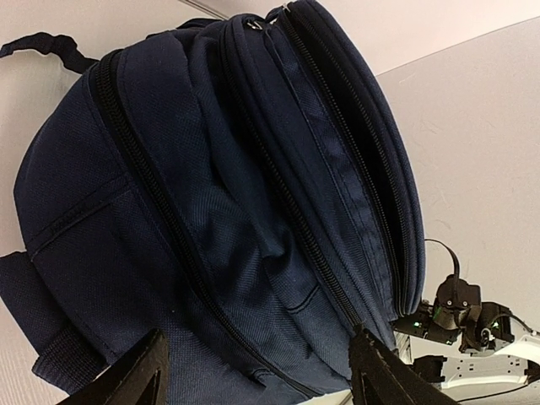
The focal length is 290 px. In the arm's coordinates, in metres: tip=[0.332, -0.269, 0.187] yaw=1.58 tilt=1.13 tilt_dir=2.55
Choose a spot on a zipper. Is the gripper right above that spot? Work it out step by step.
Zipper: at (128, 143)
Spot straight below the gripper: (232, 339)
Offset right in the picture ≈ -0.053 m
Offset up in the picture ≈ 0.064 m
Picture right, in the arm's axes = (cos(yaw), sin(yaw)) = (cos(1.58), sin(1.58)) = (-0.009, 1.000)
Picture up, in the arm's axes = (-sin(yaw), cos(yaw)) = (-1.000, -0.009)
Move = offset right × picture right + offset up × picture up = -0.053 × (-0.009, 1.000) + 0.064 × (-1.000, -0.009) = (-0.064, -0.054) m
Goal = tip + move = (0.332, -0.269) + (-0.064, -0.054) = (0.268, -0.323) m
Distance to move = √((-0.064)² + (-0.054)²) = 0.084 m
Lined up (within 0.02 m)? 0.084 ≥ 0.02, so no
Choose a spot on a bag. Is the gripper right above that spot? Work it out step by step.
Bag: at (216, 197)
Spot straight below the gripper: (232, 339)
Offset right in the picture ≈ -0.022 m
Offset up in the picture ≈ 0.050 m
Picture right, in the arm's axes = (cos(yaw), sin(yaw)) = (cos(1.58), sin(1.58)) = (-0.009, 1.000)
Picture up, in the arm's axes = (-sin(yaw), cos(yaw)) = (-1.000, -0.009)
Move = offset right × picture right + offset up × picture up = -0.022 × (-0.009, 1.000) + 0.050 × (-1.000, -0.009) = (-0.050, -0.022) m
Goal = tip + move = (0.332, -0.269) + (-0.050, -0.022) = (0.282, -0.291) m
Distance to move = √((-0.050)² + (-0.022)²) = 0.055 m
Lined up (within 0.02 m)? 0.055 ≥ 0.02, so no
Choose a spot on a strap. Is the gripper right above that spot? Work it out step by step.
Strap: at (62, 45)
Spot straight below the gripper: (232, 339)
Offset right in the picture ≈ -0.107 m
Offset up in the picture ≈ 0.236 m
Picture right, in the arm's axes = (cos(yaw), sin(yaw)) = (cos(1.58), sin(1.58)) = (-0.009, 1.000)
Picture up, in the arm's axes = (-sin(yaw), cos(yaw)) = (-1.000, -0.009)
Move = offset right × picture right + offset up × picture up = -0.107 × (-0.009, 1.000) + 0.236 × (-1.000, -0.009) = (-0.235, -0.109) m
Goal = tip + move = (0.332, -0.269) + (-0.235, -0.109) = (0.097, -0.378) m
Distance to move = √((-0.235)² + (-0.109)²) = 0.259 m
Lined up (within 0.02 m)? 0.259 ≥ 0.02, so no
